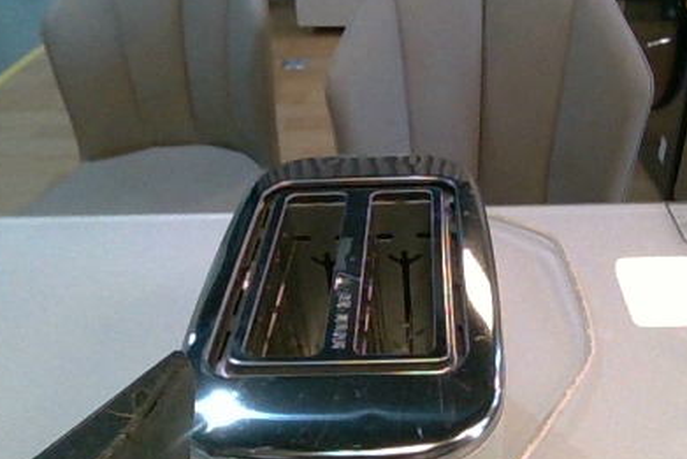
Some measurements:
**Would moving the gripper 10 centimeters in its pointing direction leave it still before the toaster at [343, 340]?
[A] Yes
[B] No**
A

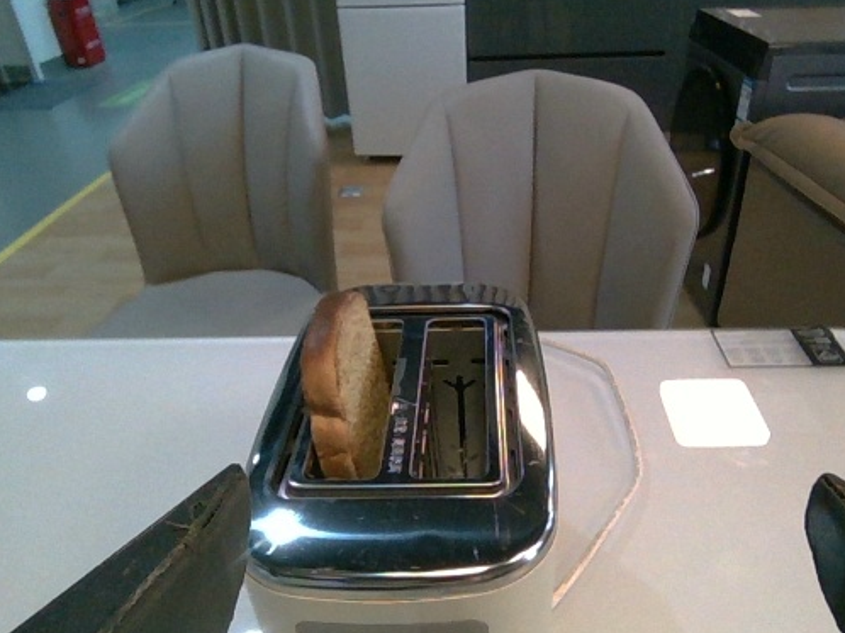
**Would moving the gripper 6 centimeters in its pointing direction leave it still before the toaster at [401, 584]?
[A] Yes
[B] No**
A

